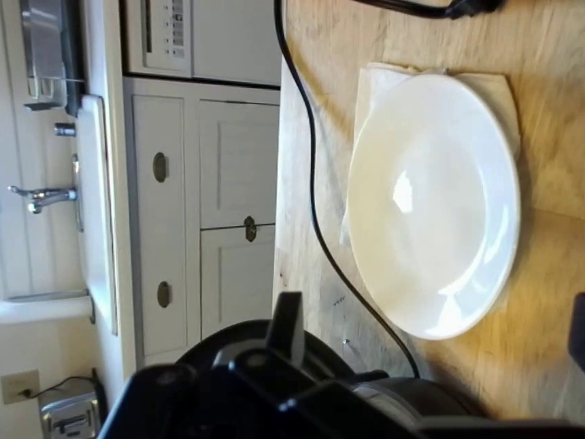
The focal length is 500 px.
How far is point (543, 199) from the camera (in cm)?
27.7
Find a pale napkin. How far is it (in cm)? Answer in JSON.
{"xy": [501, 92], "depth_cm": 28.3}
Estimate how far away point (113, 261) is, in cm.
131.0
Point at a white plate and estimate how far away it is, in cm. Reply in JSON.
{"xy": [433, 204], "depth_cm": 34.2}
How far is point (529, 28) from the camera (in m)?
0.27
